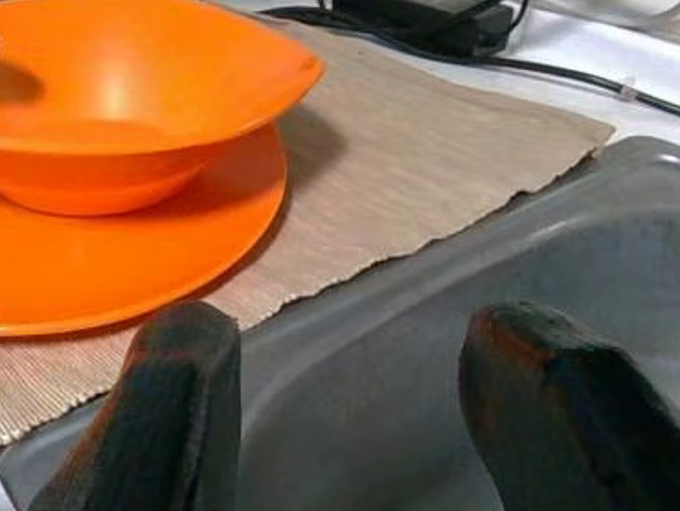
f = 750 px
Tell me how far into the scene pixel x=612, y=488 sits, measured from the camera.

approximately 6.6 centimeters

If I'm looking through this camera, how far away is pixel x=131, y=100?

approximately 37.2 centimeters

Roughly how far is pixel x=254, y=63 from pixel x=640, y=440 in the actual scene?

approximately 30.5 centimeters

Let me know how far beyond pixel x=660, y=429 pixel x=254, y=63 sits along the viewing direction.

approximately 27.7 centimeters

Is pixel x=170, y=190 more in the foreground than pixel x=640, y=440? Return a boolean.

false

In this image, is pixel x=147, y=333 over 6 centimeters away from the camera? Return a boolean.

true

